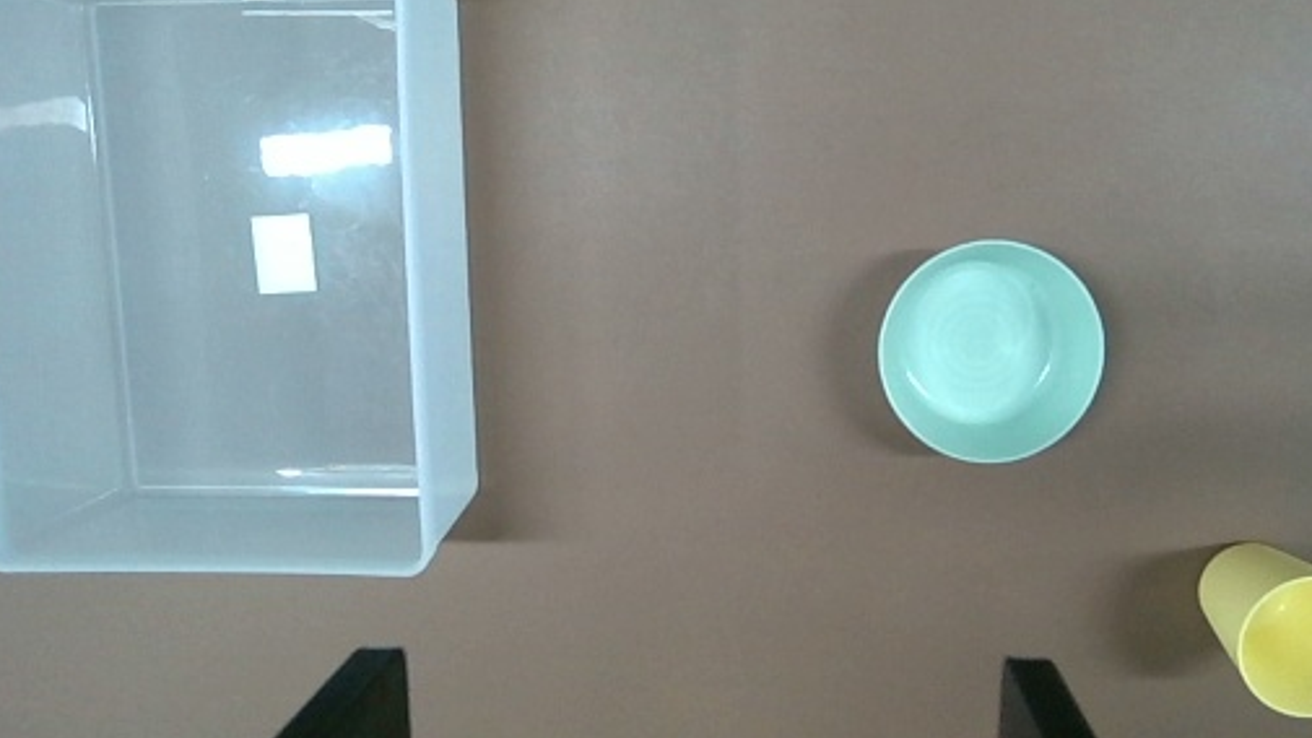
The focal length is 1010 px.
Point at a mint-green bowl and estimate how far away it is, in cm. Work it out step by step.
Location: (988, 346)
Opposite edges: (879, 350), (1102, 350)
Size in the image = 1102 − 879 = 223 px
Physical size ≈ 12.2 cm
Depth = focal length × physical size ÷ size in the image = 1010 × 12.2 ÷ 223 = 55.3 cm
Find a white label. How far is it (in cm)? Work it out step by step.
Location: (284, 263)
Opposite edges: (281, 217), (286, 292)
Size in the image = √((286 − 281)² + (292 − 217)²) = 75 px
Physical size ≈ 4.4 cm
Depth = focal length × physical size ÷ size in the image = 1010 × 4.4 ÷ 75 = 59.3 cm
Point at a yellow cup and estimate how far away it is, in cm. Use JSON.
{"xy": [1308, 635], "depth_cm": 55.8}
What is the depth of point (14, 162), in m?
0.535
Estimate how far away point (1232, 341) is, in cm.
57.4
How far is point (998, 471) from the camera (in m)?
0.590
